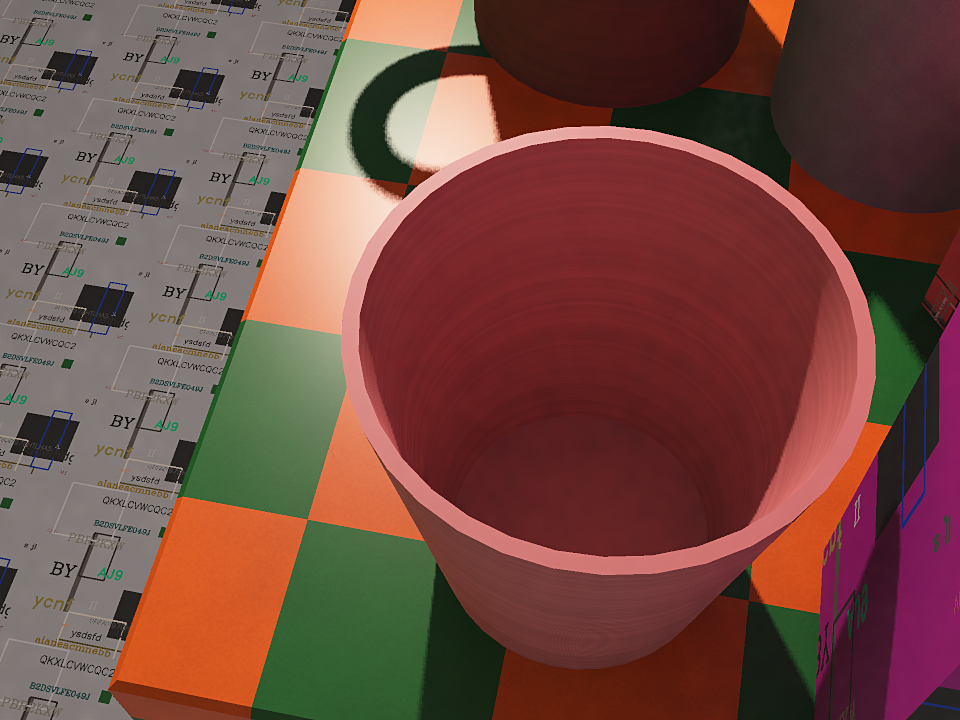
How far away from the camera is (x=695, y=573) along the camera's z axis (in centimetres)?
20.0

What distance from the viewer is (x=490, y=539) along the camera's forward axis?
19.8 cm

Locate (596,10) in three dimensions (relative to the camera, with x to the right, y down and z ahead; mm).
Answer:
(30, -91, 331)

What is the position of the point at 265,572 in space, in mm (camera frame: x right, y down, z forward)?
(-49, 48, 288)

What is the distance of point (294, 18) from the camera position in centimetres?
160.7

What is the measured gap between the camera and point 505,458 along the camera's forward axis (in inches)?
11.75

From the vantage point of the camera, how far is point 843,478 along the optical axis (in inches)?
11.78

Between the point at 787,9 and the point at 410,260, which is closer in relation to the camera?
the point at 410,260

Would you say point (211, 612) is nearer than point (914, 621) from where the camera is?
No

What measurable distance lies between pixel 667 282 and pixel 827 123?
9.5 centimetres

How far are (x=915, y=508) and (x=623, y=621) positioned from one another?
0.054m

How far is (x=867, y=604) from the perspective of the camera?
0.235 metres

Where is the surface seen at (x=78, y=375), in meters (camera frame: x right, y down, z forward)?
(-0.422, 0.016, 1.331)

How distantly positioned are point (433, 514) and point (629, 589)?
3.4cm

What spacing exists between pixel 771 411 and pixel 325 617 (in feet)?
0.354

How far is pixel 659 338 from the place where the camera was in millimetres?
277

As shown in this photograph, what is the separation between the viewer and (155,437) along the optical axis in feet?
4.236

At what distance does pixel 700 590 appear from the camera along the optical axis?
21.9cm

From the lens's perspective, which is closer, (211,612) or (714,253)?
(714,253)

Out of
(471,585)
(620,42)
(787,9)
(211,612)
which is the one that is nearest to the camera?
(471,585)

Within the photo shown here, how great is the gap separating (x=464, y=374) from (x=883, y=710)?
110 millimetres

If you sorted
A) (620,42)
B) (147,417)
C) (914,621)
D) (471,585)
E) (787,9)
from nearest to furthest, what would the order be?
(914,621) < (471,585) < (620,42) < (787,9) < (147,417)

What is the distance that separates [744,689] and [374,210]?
6.18 inches
